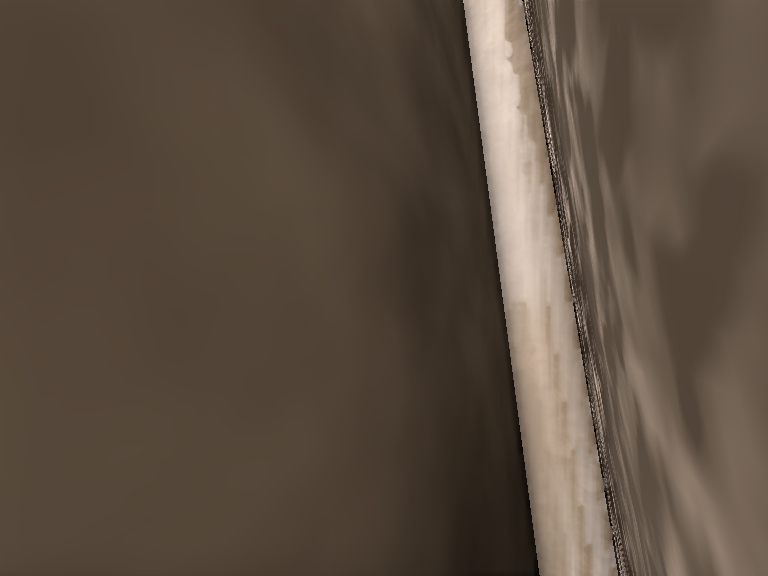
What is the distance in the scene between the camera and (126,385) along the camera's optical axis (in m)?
0.067

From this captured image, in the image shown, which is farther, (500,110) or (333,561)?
(500,110)

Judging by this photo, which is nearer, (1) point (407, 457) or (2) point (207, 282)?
(2) point (207, 282)

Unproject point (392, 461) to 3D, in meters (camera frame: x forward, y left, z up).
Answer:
(0.152, -0.004, -0.090)

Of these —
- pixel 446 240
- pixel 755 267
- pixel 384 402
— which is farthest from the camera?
pixel 446 240

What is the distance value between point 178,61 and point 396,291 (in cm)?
13.6

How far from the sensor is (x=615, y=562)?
0.374 m

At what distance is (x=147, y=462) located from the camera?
69 millimetres

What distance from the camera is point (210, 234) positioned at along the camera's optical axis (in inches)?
3.48

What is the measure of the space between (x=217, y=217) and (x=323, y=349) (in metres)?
0.063

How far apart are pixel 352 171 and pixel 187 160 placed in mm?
87

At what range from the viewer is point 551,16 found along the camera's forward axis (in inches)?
3.85

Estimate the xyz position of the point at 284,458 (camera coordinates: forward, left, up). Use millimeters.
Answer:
(99, 34, -58)

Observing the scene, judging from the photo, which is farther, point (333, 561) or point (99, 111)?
point (333, 561)

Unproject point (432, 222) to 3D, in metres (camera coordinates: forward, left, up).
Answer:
(0.251, -0.042, 0.056)

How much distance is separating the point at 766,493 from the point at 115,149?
4.51 inches

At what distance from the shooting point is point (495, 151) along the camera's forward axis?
49.9 cm

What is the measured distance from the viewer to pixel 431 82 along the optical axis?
12.09 inches

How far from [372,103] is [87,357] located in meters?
0.192

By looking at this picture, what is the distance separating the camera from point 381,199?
7.13 inches

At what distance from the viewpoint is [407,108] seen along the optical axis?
239 millimetres

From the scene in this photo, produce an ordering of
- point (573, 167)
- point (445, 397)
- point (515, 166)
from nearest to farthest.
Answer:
point (573, 167)
point (445, 397)
point (515, 166)

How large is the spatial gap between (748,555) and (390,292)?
0.510 ft
